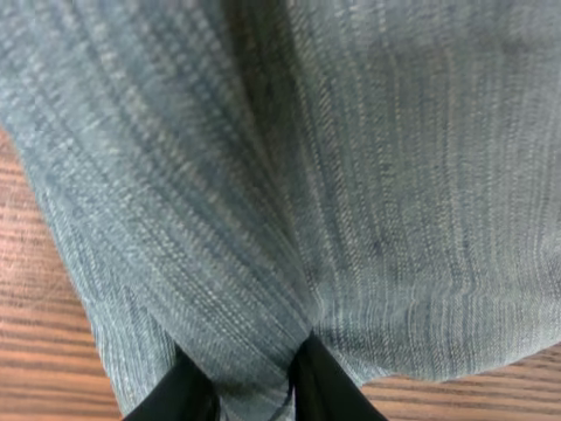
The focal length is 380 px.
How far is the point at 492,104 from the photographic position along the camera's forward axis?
9.6cm

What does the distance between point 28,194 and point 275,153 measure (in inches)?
2.45

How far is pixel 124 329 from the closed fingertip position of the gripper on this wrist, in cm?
3.7

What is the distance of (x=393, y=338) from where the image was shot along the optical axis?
12.2cm

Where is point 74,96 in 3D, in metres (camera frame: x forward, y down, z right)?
(0.068, -0.021, -0.038)

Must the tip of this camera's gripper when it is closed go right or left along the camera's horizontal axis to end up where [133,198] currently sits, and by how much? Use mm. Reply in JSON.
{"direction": "left", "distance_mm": 24}

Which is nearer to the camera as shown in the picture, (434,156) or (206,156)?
(206,156)

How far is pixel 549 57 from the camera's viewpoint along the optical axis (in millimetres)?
93

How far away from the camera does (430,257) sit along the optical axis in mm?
110

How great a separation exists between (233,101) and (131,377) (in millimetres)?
85

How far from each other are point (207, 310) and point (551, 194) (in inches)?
3.85

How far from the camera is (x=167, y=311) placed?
8.3 centimetres

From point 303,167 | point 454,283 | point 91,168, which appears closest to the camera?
point 91,168

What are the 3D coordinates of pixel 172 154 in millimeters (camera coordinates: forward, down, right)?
(74, -11, -21)

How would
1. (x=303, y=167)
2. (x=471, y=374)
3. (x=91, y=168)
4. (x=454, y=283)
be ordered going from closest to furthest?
(x=91, y=168), (x=303, y=167), (x=454, y=283), (x=471, y=374)

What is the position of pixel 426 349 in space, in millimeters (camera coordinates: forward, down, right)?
(127, 46, 48)

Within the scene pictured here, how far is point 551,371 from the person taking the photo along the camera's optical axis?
0.143m

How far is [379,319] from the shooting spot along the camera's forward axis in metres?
0.117

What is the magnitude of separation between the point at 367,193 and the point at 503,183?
0.038 meters

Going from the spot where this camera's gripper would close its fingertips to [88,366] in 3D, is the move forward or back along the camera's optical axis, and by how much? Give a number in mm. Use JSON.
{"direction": "forward", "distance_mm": 22}

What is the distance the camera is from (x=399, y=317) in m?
0.119

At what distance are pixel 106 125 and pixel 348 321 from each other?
85mm

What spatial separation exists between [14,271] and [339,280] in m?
0.091

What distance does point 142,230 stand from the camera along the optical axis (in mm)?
79

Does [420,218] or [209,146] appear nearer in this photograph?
[209,146]

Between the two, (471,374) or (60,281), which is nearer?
(60,281)

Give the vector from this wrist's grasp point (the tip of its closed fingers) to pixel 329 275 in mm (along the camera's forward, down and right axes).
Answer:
(12, -16, 19)
